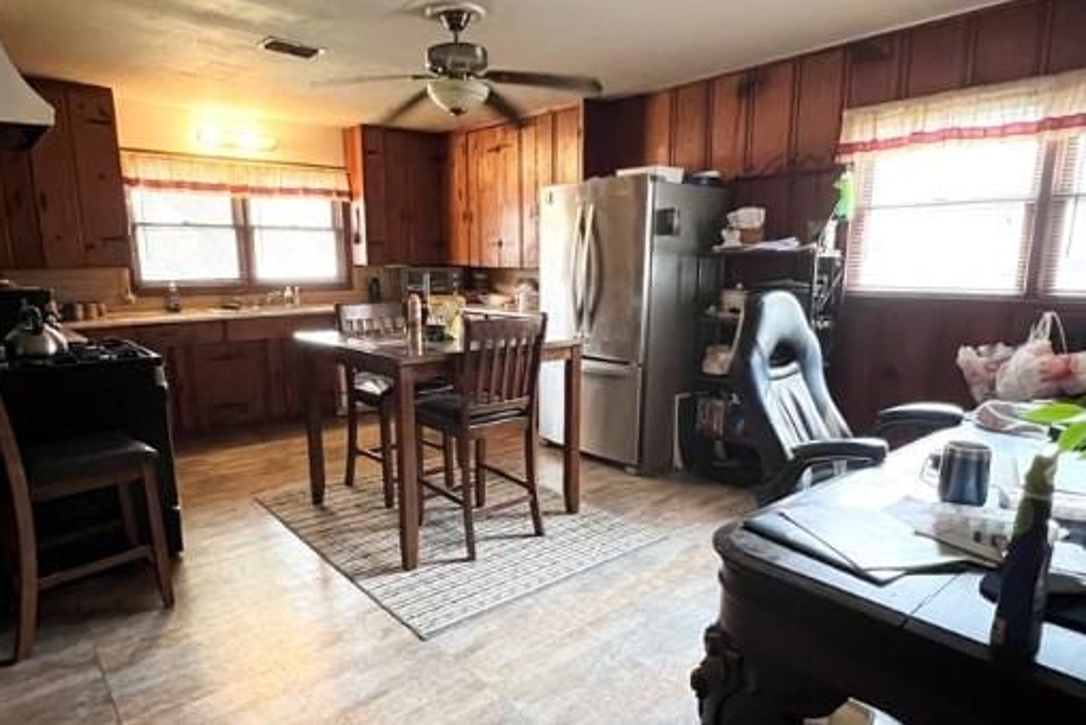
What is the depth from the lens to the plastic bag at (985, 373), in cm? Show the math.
Edge pixels: (983, 343), (983, 402)
Physical size parallel to the image plane ~ 25.8 cm
Size in the image = 402 - 343 = 59 px
Focal length ~ 660 px
Distance = focal length * physical size / size in the image = 660 * 25.8 / 59 = 288.6 cm
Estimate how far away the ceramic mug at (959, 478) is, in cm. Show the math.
Edge pixels: (962, 439), (962, 508)
Physical size parallel to the image plane ~ 13.2 cm
Size in the image = 508 - 439 = 69 px
Distance = focal length * physical size / size in the image = 660 * 13.2 / 69 = 126.3 cm
